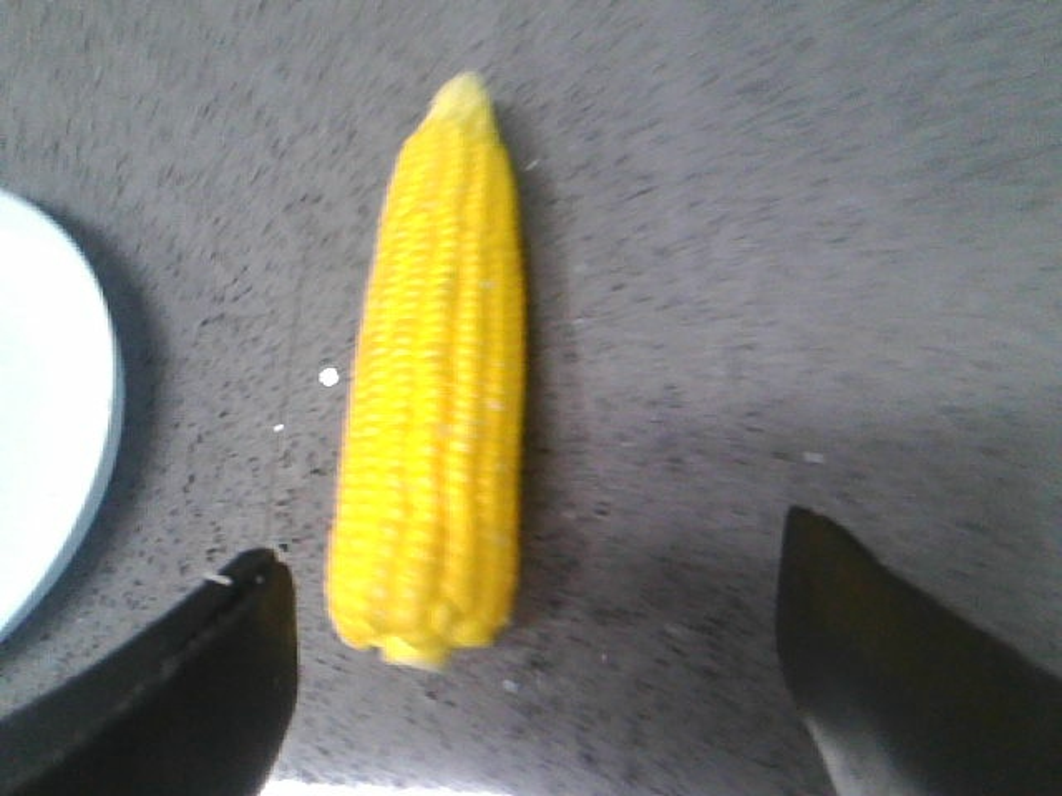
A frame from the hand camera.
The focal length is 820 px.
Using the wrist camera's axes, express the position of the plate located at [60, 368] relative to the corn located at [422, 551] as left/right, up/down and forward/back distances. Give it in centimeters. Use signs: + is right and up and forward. [-12.8, 4.4, 7.7]
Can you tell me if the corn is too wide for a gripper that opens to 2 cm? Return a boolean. true
